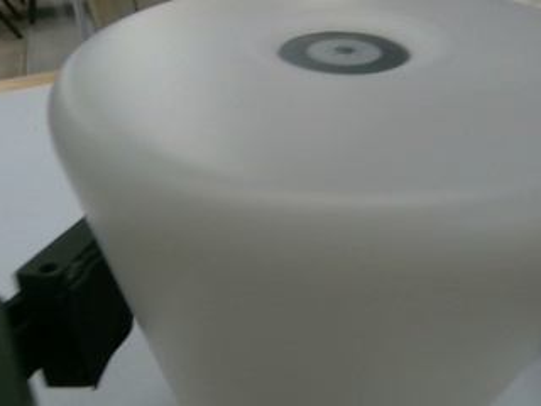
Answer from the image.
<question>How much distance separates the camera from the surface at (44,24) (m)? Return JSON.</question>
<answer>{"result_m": 2.925}</answer>
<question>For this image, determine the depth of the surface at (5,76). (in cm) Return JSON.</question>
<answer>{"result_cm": 216.0}</answer>
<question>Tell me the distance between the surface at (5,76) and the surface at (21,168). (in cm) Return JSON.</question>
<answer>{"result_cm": 247.0}</answer>
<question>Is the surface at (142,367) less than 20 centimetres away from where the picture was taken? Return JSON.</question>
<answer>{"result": true}</answer>
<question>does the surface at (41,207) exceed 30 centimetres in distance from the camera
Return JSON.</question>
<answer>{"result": false}</answer>
